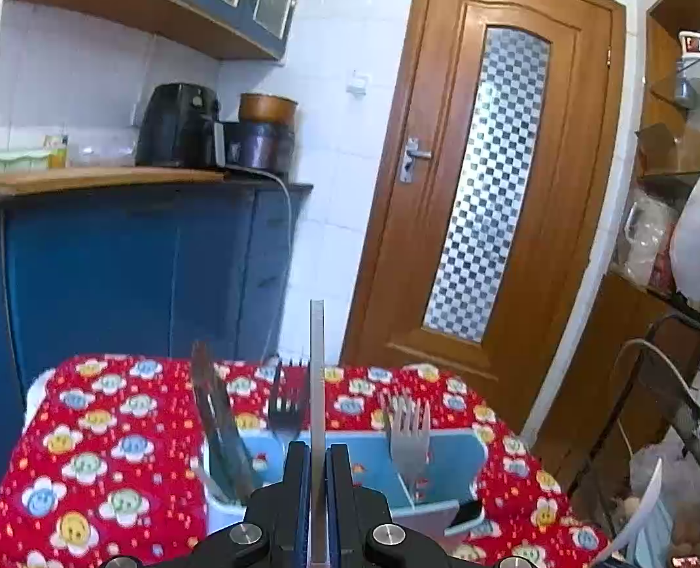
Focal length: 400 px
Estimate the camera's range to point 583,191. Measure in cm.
134.6 centimeters
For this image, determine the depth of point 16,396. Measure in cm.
52.1 centimeters
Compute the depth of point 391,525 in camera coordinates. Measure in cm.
7.5 centimeters
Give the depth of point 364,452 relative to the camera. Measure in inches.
10.0 inches
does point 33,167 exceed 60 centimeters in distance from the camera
yes
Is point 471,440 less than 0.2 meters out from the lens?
no
